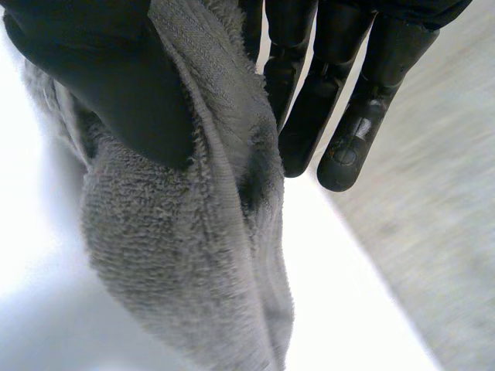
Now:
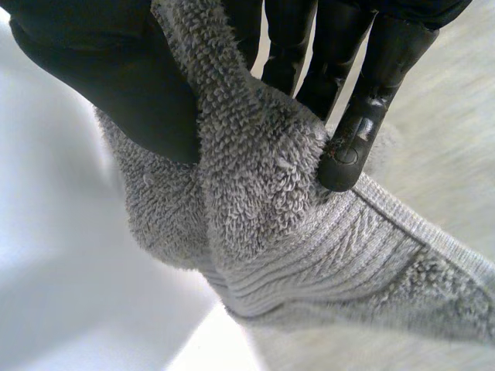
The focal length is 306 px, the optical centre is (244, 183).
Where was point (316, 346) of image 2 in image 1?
[476, 354]
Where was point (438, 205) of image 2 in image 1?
out of view
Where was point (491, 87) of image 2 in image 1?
out of view
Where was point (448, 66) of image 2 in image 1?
out of view
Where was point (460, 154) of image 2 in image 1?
out of view
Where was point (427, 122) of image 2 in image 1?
out of view
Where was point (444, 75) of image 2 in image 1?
out of view
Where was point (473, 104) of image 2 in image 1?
out of view
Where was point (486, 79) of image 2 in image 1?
out of view
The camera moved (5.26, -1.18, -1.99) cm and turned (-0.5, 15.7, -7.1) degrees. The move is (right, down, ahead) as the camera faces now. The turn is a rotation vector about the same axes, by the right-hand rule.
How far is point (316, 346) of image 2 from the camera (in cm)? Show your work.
Same point in image 1: (476, 354)
Lens distortion: small
Corrected for the turn = (476, 354) rotated by (0.5, -15.7, 7.1) degrees = (346, 346)
Shift in x = 346 - 316 = 30 px
Pixels from centre = 346 - 244 = 102 px
Depth = (focal length * move right - pixels from centre * move ahead) / shift = (306 * 5.26 - 102 * (-1.99)) / 30 = (1609.56 - (-202.98)) / 30 = 1812.54 / 30 = 60.4 cm
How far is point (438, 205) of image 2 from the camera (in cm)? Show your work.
Same point in image 1: out of view, so can't triangulate
Depth by eye ~ 55.0 cm
